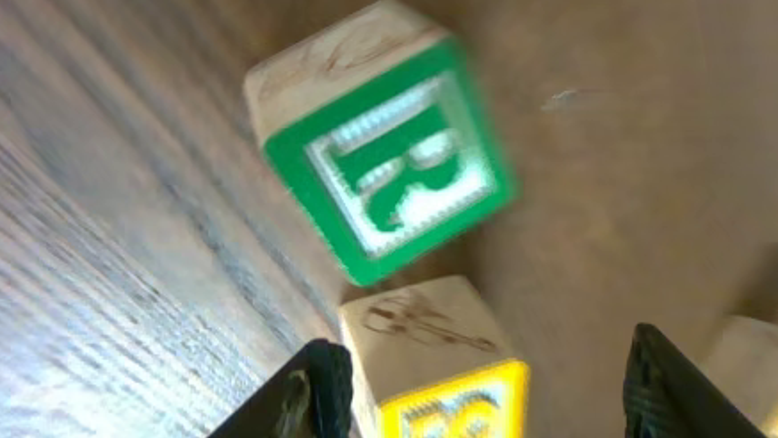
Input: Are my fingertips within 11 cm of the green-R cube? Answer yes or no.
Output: Yes.
